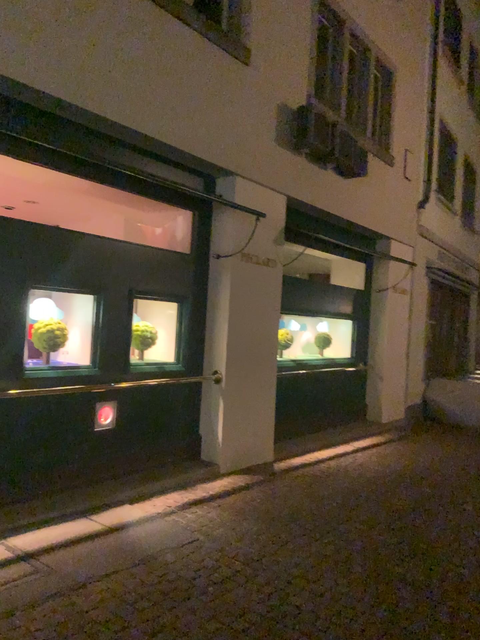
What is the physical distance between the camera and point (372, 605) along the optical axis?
3148mm

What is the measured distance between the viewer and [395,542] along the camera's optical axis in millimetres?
4133

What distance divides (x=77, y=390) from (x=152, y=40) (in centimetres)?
303

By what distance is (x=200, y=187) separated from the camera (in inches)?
185

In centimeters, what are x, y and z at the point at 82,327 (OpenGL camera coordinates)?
(-138, -13, -472)

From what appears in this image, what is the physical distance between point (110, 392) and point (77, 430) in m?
0.43

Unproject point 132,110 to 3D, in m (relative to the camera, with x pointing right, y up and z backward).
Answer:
(-0.87, 1.66, -4.38)

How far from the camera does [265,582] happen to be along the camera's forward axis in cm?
331

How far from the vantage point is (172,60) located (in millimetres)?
4738

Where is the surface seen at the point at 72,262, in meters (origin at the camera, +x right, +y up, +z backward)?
(-1.37, 0.41, -4.38)

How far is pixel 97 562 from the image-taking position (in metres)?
3.33

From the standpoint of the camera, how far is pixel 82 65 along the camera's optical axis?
3979 mm

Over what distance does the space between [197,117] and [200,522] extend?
11.6ft

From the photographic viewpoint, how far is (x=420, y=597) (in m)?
3.31

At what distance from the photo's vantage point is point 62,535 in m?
3.63

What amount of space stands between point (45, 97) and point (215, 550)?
133 inches

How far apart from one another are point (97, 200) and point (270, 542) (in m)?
3.21

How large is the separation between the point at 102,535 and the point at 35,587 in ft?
2.63
